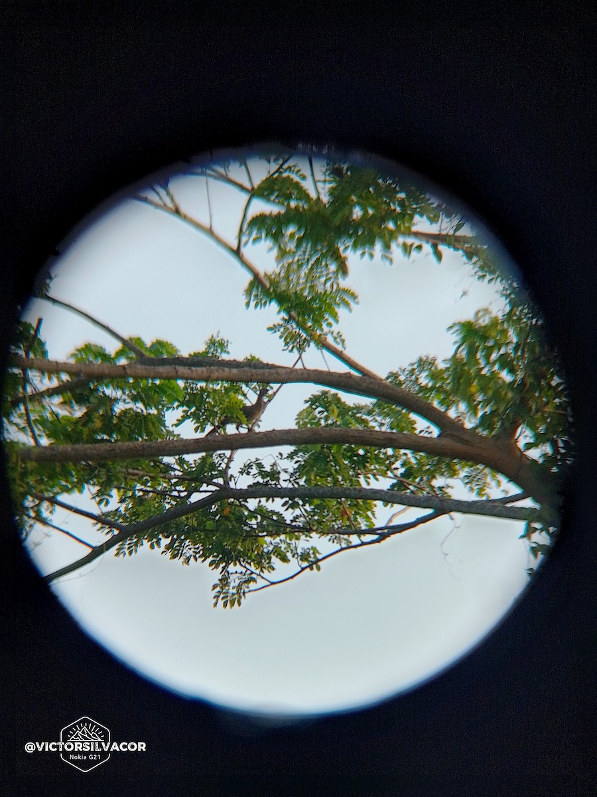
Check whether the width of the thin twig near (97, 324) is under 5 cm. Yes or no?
Yes

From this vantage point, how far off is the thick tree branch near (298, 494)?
I'd say 227 cm.

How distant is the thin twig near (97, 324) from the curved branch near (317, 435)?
89 cm

